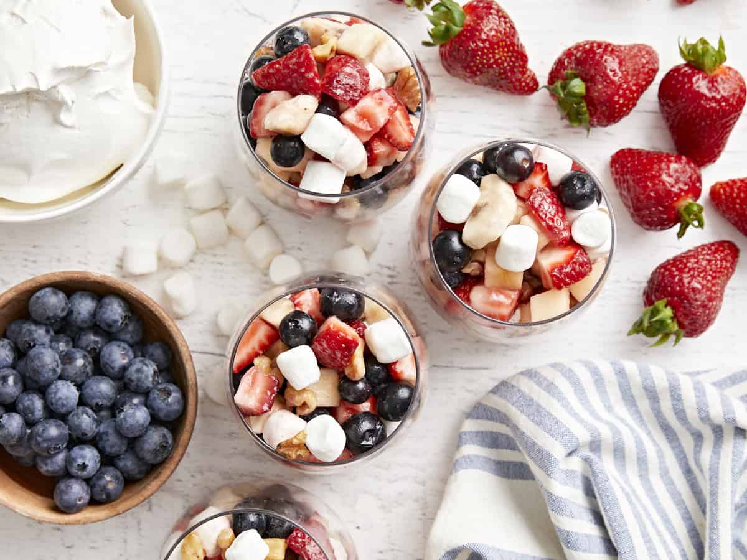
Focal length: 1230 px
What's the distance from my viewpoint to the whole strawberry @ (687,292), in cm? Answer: about 48.1 cm
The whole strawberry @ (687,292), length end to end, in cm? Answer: about 5.0 cm
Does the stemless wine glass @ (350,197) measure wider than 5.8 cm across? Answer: yes
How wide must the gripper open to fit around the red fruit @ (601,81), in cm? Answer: about 3.4 cm
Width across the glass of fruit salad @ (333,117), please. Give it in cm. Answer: about 7.5 cm
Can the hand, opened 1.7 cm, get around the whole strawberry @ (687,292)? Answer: no
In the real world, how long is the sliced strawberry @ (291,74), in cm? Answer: about 2.3 cm
